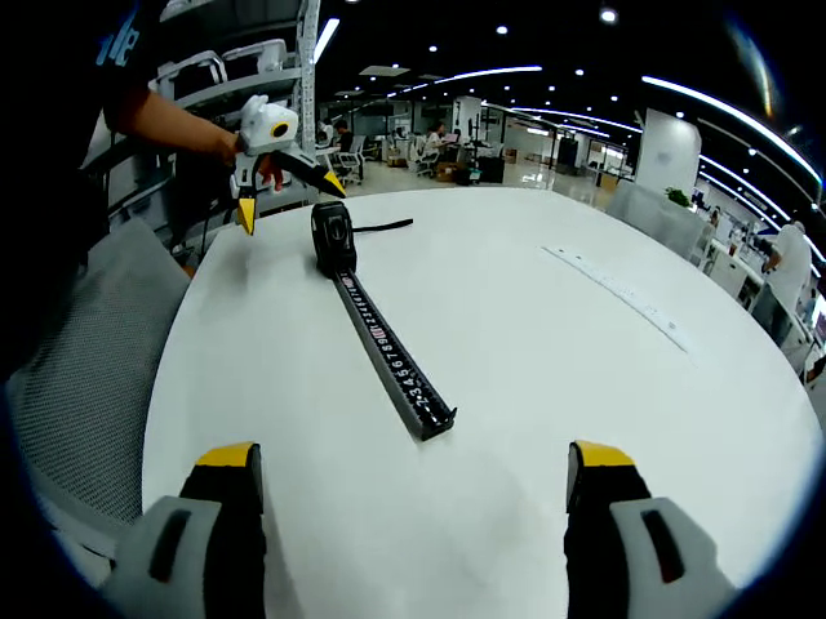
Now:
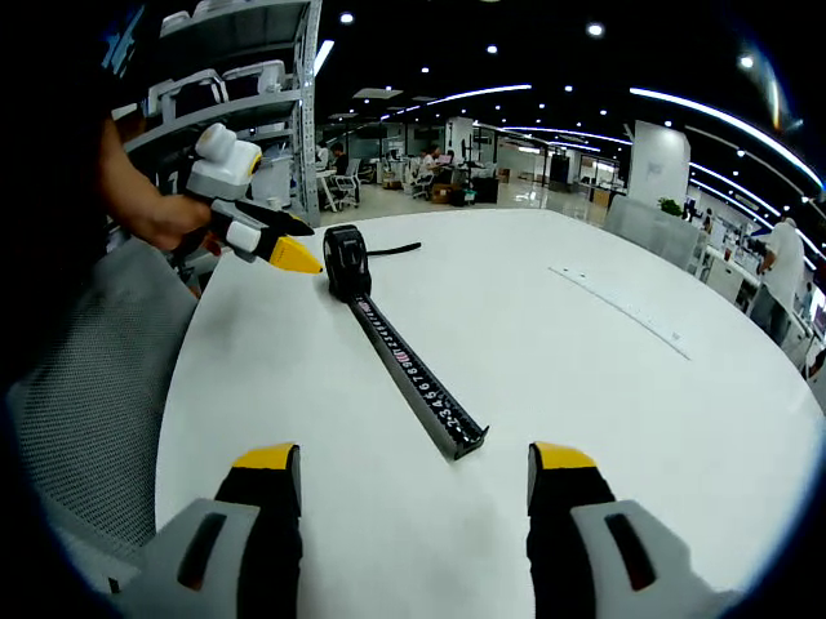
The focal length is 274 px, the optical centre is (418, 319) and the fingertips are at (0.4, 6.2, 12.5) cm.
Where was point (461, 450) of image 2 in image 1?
[428, 431]
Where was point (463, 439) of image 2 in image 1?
[431, 420]
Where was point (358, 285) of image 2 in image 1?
[342, 261]
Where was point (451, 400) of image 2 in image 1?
[422, 379]
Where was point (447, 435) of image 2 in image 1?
[414, 414]
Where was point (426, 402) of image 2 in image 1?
[397, 381]
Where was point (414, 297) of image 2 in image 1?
[401, 273]
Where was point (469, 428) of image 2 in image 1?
[437, 409]
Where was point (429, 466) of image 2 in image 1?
[396, 447]
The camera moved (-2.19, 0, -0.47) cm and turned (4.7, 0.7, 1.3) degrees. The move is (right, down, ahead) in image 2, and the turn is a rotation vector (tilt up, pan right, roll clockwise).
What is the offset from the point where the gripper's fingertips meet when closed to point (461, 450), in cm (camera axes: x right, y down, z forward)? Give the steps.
In image 1: (428, 431)
Lens distortion: too large to triangulate
Estimated depth ≈ 16.3 cm
Right of the camera ≈ 2.8 cm
Down from the camera ≈ 8.6 cm
From the fingertips = (right, down, depth) - fingertips = (2.8, 8.6, 16.3) - (0.4, 6.2, 12.5) = (2.4, 2.4, 3.8) cm
Between the fingers? no
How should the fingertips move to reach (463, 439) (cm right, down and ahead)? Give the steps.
In image 1: (431, 420)
Lens distortion: too large to triangulate
Estimated depth ≈ 16.4 cm
Right of the camera ≈ 2.9 cm
Down from the camera ≈ 7.8 cm
From the fingertips = (right, down, depth) - fingertips = (2.9, 7.8, 16.4) - (0.4, 6.2, 12.5) = (2.5, 1.6, 3.9) cm
Between the fingers? no
